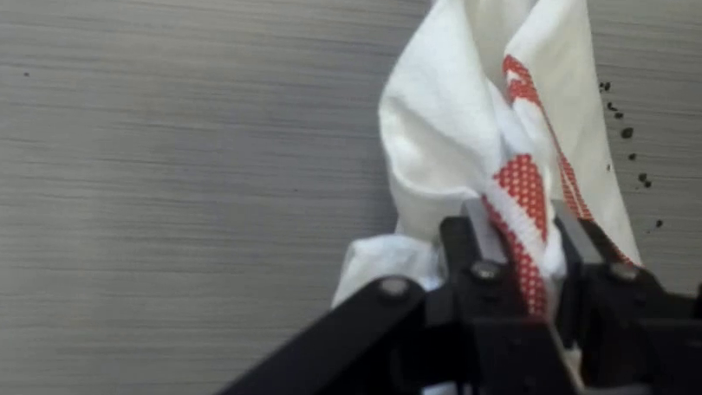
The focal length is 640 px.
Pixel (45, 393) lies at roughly 29.8 centimeters from the camera.
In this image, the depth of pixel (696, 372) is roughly 9.1 centimeters.
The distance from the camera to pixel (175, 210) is 28.5 centimeters.
